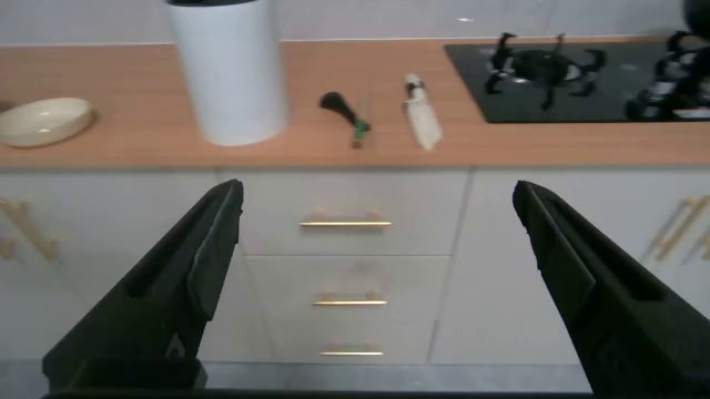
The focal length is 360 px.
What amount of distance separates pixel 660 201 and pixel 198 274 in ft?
2.327

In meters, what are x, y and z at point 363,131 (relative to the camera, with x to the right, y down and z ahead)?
(0.012, -0.102, 0.547)

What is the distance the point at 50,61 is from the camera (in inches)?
34.05

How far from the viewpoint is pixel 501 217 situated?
1.965 feet

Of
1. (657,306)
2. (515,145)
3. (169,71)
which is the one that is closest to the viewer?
(657,306)

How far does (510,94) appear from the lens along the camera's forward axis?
656 mm

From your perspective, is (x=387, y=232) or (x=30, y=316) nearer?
(x=387, y=232)

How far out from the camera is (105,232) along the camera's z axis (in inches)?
25.67

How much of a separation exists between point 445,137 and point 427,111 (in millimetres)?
69

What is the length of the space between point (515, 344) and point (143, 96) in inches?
38.70

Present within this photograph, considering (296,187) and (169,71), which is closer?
(296,187)

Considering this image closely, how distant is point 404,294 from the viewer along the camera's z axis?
29.79 inches

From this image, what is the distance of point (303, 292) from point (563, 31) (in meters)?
0.908

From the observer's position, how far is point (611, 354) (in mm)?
79

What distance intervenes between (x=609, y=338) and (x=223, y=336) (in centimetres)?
97.7

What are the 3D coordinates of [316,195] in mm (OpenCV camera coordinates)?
(-61, -5, 575)

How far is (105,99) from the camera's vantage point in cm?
67.5

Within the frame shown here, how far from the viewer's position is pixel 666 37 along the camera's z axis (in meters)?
0.907

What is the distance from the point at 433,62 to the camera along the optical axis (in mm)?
796

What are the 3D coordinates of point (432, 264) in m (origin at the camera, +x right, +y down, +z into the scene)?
(0.144, 0.123, 0.687)

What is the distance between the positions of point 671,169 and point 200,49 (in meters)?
0.673

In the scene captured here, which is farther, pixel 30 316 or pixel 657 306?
pixel 30 316

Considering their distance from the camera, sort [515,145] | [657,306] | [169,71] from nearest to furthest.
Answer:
[657,306] < [515,145] < [169,71]
